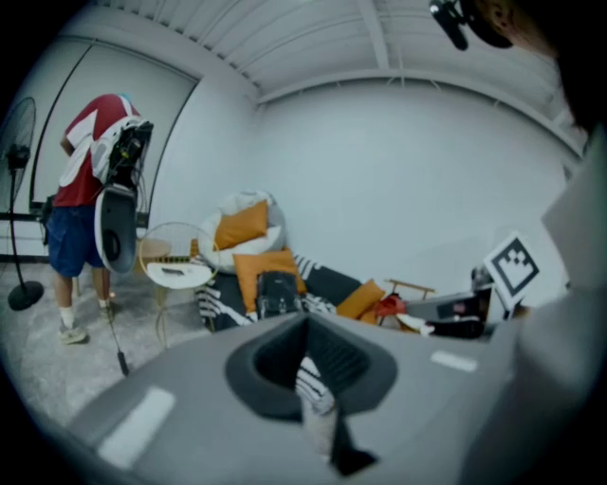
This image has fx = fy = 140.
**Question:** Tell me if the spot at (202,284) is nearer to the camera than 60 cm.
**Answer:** Nope.

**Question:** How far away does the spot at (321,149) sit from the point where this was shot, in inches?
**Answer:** The spot at (321,149) sits about 50 in away.

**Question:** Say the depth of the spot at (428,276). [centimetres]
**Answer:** Close to 82 cm.

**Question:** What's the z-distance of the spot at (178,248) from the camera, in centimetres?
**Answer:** Approximately 150 cm.

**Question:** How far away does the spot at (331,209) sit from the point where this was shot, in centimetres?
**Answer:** Looks like 120 cm.

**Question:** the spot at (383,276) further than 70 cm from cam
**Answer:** Yep.

